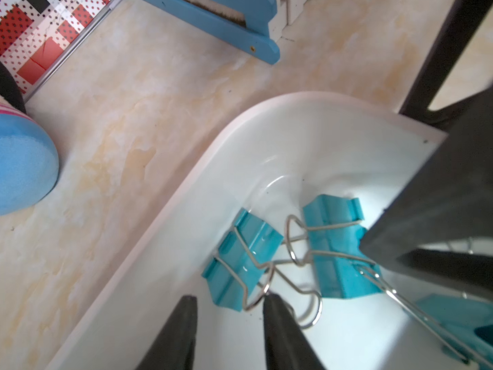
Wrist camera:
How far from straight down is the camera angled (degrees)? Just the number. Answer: 21
